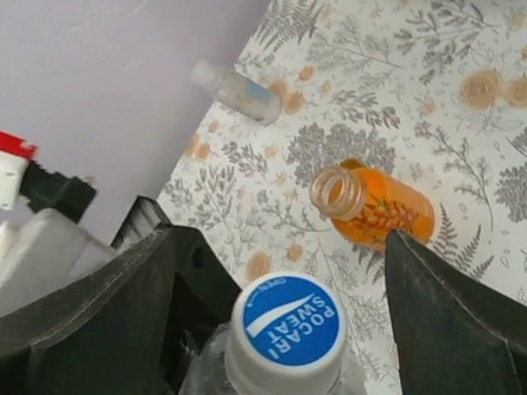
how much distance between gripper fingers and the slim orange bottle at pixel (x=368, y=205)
288 millimeters

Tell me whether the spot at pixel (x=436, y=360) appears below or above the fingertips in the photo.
below

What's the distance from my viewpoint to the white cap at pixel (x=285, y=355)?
133 millimeters

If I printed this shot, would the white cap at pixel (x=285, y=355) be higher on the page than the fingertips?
no

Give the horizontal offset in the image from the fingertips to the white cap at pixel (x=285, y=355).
right: 2 millimeters

